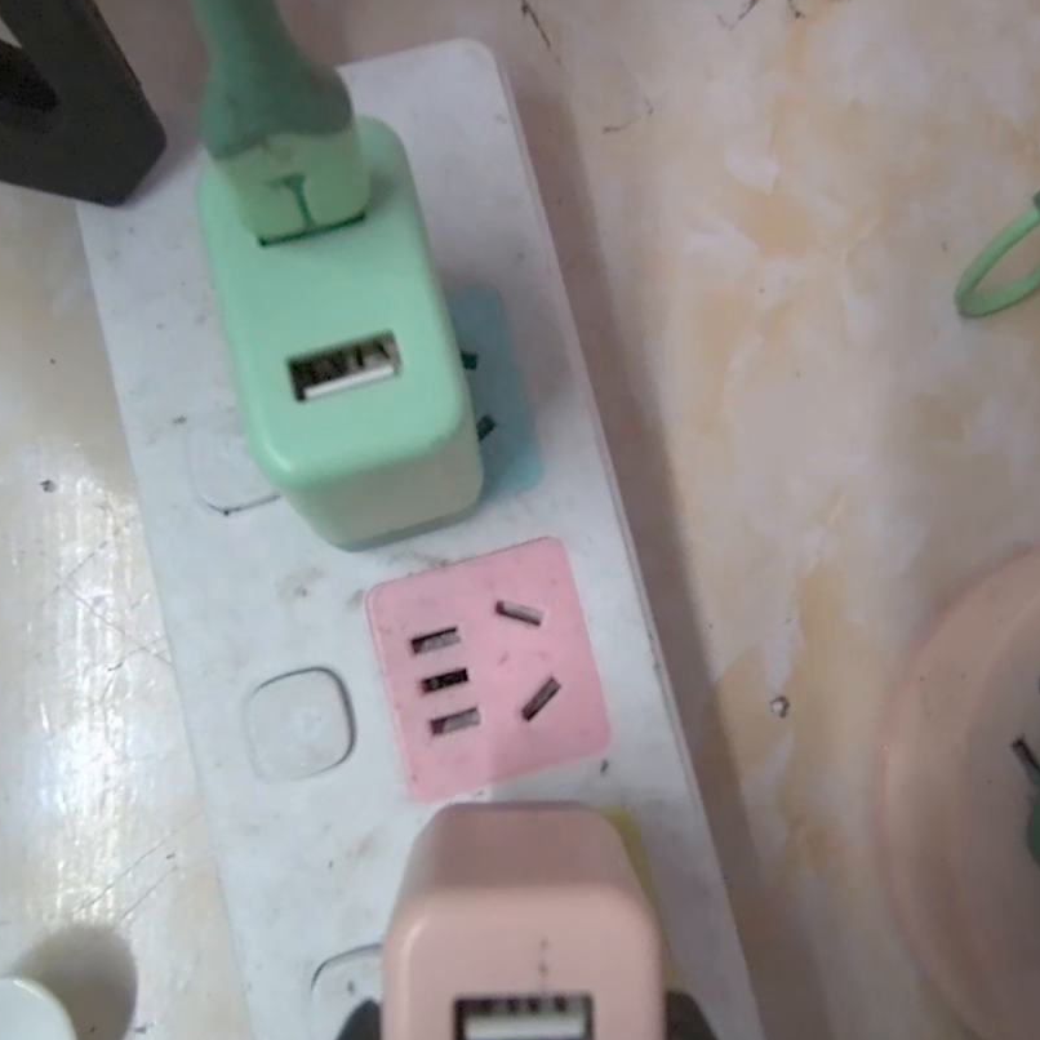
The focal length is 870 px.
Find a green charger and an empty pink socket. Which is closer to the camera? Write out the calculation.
Green charger: at (350, 401), depth ≈ 9.8 cm
Empty pink socket: at (484, 675), depth ≈ 14.1 cm
Depths: 9.8 < 14.1
Answer: green charger
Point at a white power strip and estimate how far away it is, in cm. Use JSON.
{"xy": [177, 565], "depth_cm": 14.1}
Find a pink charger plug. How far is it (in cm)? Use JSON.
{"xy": [519, 928], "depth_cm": 7.7}
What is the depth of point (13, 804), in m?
0.165
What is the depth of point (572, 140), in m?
0.184
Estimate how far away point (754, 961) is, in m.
0.167
